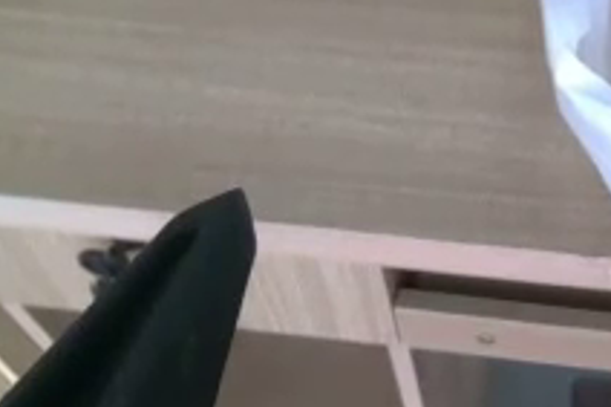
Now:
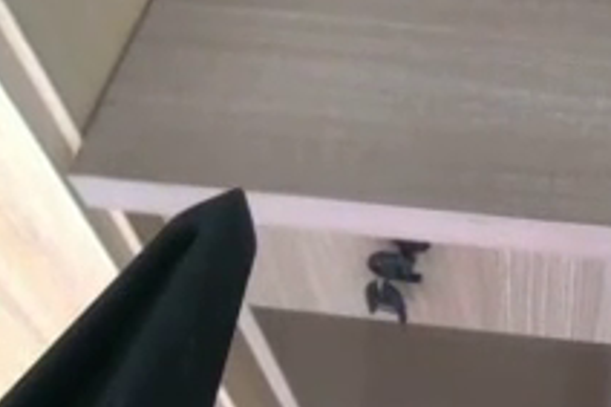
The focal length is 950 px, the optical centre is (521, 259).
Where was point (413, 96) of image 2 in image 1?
[125, 95]
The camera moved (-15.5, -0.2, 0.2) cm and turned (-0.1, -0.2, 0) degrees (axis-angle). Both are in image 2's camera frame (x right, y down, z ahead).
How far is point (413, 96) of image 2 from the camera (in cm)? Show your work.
In image 1: (125, 95)
Lens distortion: small
Corrected for the turn = (125, 95) rotated by (0.1, 0.2, 0) degrees = (129, 94)
Disparity in x = 129 − 413 = -284 px
Pixels from centre = 129 − 521 = -392 px
Depth = (focal length × move right − pixels from centre × move ahead) / disparity = (950 × (-15.5) − (-392) × 0.2) / (-284) = (-14725 − (-78.4)) / (-284) = -14646.6 / (-284) = 51.6 cm
